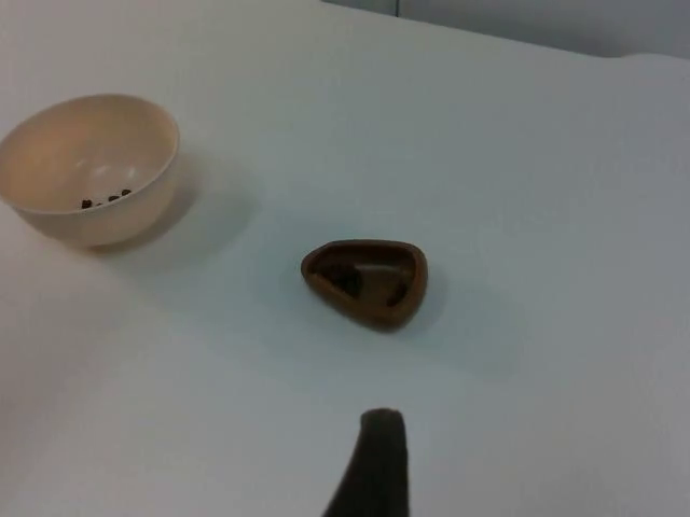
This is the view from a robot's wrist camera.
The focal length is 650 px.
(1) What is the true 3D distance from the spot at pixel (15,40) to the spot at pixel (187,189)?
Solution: 36.1 centimeters.
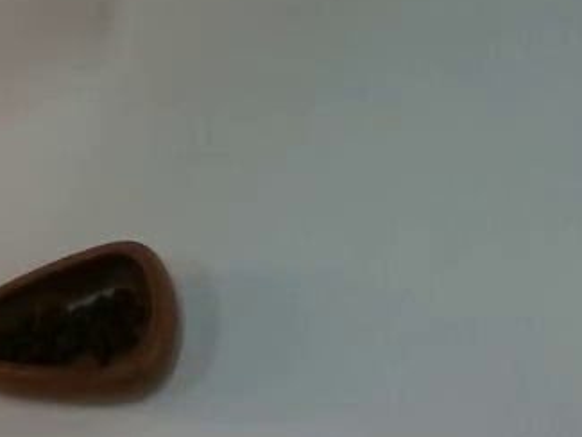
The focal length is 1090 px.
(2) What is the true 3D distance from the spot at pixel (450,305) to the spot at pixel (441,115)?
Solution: 12.2 centimeters.
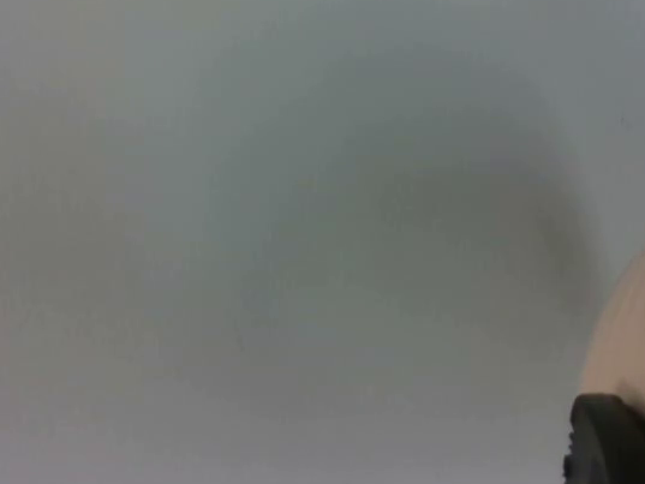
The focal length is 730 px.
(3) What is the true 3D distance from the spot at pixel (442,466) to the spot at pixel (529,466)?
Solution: 3.4 centimeters.
